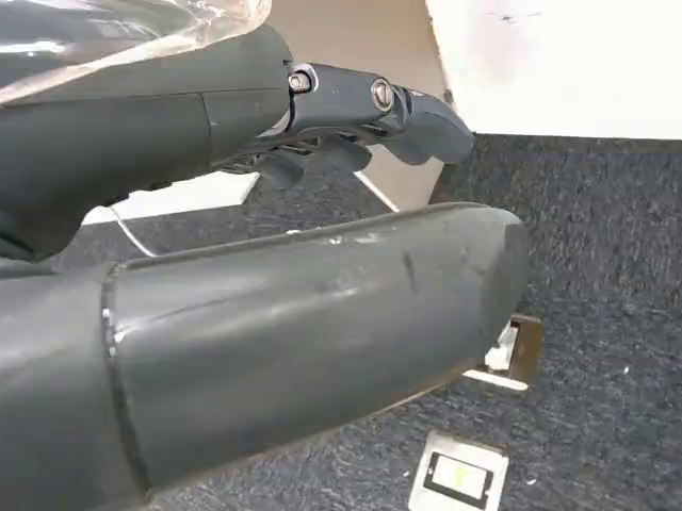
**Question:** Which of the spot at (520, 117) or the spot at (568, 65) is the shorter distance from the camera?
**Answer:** the spot at (568, 65)

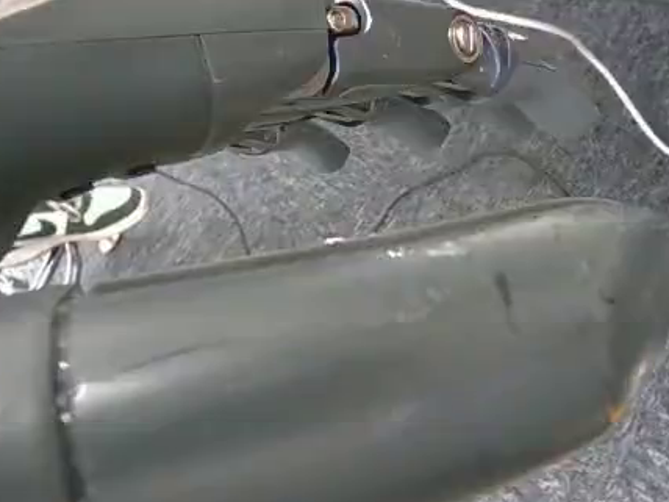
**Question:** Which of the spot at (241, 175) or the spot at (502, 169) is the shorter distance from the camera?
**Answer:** the spot at (502, 169)

